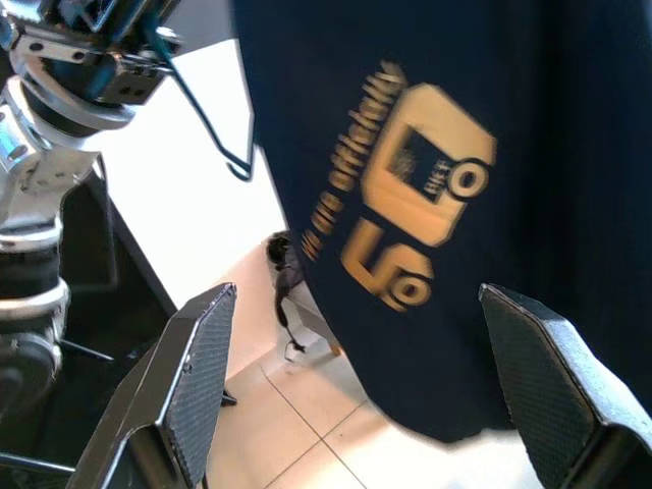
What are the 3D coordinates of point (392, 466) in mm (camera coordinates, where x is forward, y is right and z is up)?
(936, 151, -526)

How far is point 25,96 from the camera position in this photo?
0.224 m

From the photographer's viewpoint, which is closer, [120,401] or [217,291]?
[120,401]

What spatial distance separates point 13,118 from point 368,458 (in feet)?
3.208

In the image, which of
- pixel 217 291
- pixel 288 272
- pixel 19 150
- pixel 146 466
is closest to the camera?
pixel 146 466

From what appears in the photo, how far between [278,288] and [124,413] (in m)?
1.014

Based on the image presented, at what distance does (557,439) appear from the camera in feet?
0.242

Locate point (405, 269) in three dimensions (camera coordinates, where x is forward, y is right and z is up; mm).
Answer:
(272, 52, -22)

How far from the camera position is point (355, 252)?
0.297 meters

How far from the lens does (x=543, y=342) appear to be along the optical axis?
81mm

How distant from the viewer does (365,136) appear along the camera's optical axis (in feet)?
0.859

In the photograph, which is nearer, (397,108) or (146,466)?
(146,466)

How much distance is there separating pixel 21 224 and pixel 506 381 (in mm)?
283

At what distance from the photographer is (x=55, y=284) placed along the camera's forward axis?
28.0 centimetres

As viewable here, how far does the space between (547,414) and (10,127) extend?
27.6cm

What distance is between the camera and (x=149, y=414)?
0.066 metres

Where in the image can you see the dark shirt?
[479, 183]

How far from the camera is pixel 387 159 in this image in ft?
0.845
